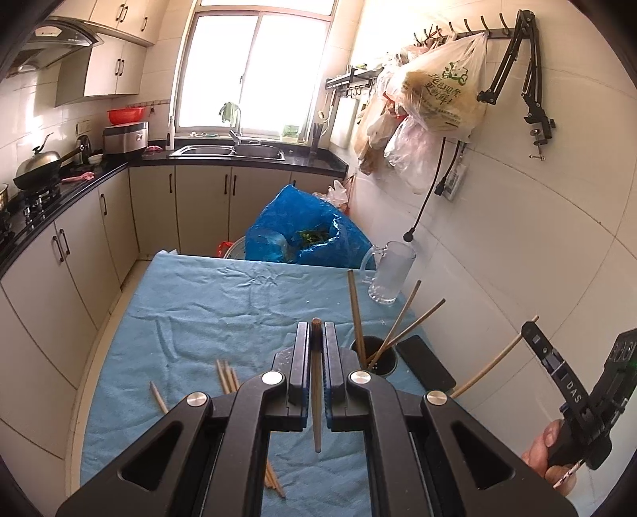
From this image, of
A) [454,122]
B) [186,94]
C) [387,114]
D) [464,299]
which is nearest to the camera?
[454,122]

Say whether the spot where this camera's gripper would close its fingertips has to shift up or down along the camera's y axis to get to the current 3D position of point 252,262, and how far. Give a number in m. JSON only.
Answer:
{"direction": "up", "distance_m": 0.044}

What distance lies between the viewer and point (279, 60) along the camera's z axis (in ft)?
4.674

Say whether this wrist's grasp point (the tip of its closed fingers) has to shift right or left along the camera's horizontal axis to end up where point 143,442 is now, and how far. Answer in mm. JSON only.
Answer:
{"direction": "left", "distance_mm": 48}

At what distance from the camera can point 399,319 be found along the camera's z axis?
370 mm

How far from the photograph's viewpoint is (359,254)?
2.846 ft

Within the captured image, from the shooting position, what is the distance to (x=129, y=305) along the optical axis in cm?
42.2

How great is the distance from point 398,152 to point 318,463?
807 mm

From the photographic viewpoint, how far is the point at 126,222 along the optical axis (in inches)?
49.02

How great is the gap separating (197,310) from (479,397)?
0.712 metres

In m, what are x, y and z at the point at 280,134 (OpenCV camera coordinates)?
(-0.298, -1.082, 1.797)

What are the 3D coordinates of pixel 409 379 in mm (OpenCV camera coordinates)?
(192, 236, 442)

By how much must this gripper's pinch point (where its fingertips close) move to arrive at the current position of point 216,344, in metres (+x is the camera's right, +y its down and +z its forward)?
(-0.189, 0.114, 0.291)

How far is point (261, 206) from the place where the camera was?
1517mm

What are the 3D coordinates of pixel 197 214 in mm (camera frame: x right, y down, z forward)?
(-780, -338, 1454)

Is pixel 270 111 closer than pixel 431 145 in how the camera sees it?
No

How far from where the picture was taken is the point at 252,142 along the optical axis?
1639 mm

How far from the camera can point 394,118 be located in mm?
826

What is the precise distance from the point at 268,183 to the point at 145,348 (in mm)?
1266

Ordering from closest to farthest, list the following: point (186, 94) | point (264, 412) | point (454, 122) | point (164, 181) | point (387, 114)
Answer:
1. point (264, 412)
2. point (454, 122)
3. point (387, 114)
4. point (164, 181)
5. point (186, 94)

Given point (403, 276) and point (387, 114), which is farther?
point (387, 114)

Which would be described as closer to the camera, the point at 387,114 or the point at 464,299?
the point at 464,299

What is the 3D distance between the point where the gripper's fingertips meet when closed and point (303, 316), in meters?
0.412

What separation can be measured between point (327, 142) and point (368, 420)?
2.009 meters

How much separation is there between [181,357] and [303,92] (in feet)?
6.634

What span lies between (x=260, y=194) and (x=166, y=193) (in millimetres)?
637

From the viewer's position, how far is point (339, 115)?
151.2 cm
